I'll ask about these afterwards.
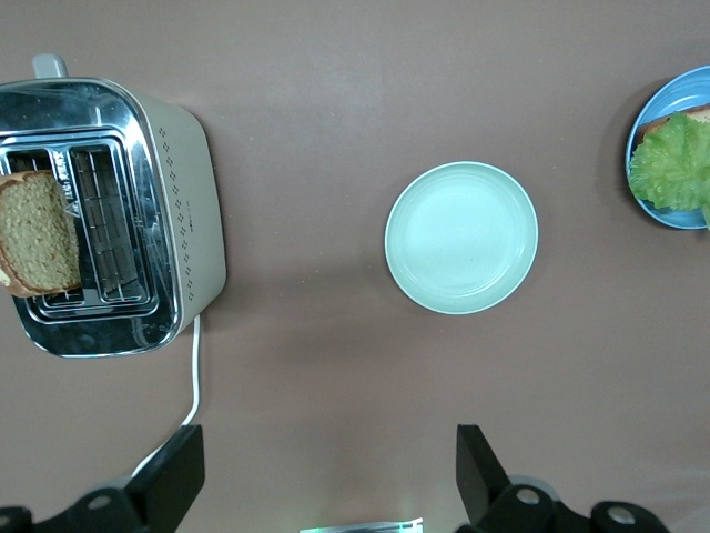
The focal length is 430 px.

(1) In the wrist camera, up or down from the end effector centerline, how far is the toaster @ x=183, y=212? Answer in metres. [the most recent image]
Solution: 0.097 up
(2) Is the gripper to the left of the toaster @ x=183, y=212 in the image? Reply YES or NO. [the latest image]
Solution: NO.
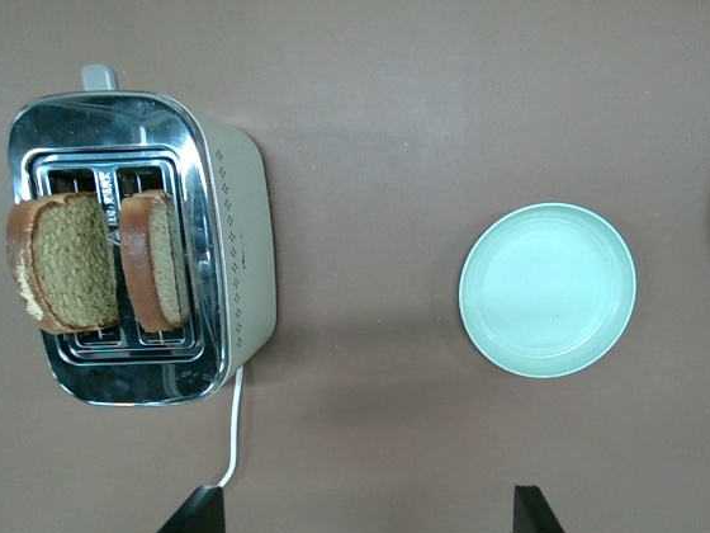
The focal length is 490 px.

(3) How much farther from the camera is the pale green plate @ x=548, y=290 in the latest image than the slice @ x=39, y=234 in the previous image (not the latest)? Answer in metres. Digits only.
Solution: 0.198
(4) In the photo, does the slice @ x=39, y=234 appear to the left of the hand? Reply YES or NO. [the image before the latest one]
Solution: YES.
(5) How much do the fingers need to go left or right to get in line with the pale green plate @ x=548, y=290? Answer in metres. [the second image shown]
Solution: 0.178 right
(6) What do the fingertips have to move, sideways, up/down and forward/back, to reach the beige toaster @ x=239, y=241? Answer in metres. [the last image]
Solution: 0.135 left, 0.099 up, 0.279 forward
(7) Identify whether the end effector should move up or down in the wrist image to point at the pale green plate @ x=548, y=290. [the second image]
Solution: up
